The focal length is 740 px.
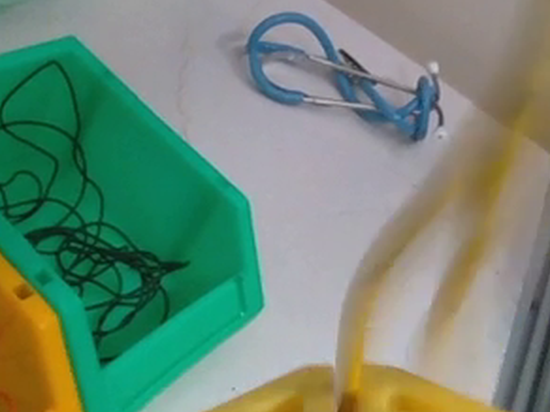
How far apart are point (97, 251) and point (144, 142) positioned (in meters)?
0.066

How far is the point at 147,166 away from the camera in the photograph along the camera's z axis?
0.407m

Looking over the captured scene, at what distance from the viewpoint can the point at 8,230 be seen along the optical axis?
1.037 ft

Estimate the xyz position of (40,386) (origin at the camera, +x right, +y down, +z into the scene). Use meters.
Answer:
(-0.092, 0.070, 0.307)

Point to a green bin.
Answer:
[185,303]

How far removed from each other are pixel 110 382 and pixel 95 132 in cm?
15.2

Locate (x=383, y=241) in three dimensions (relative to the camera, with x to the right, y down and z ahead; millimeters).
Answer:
(78, 25, 531)

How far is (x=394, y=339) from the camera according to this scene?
476mm

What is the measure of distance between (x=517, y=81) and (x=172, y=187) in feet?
1.567

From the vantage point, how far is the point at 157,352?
0.352m

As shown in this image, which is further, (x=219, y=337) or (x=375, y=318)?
(x=375, y=318)

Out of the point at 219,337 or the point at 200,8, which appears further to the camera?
the point at 200,8

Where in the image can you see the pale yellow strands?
(370, 290)

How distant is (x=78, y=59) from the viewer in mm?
405

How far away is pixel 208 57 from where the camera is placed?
592 millimetres

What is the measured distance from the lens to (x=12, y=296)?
0.982 feet

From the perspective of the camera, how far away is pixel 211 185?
0.387m

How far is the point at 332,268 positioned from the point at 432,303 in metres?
0.076

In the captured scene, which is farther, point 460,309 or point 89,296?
point 460,309
